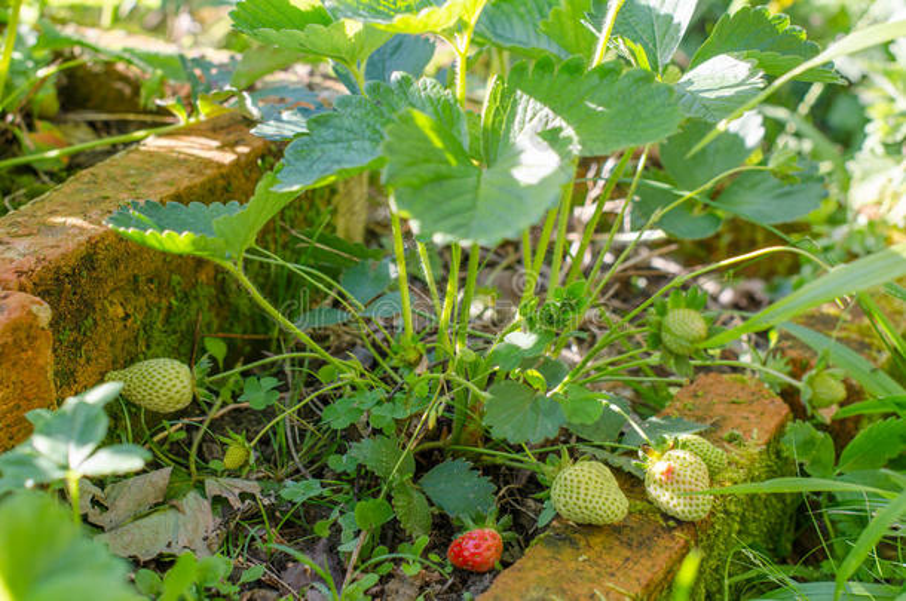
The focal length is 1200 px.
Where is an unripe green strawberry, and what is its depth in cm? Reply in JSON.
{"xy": [156, 385], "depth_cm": 48.1}
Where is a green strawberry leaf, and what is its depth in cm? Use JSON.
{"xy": [361, 131], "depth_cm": 44.2}
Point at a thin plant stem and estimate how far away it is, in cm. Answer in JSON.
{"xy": [675, 285], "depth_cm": 48.4}
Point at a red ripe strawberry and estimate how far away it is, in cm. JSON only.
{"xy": [476, 549], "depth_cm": 46.2}
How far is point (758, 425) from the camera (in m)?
0.547
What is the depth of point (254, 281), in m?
0.592
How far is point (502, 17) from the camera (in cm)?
51.9
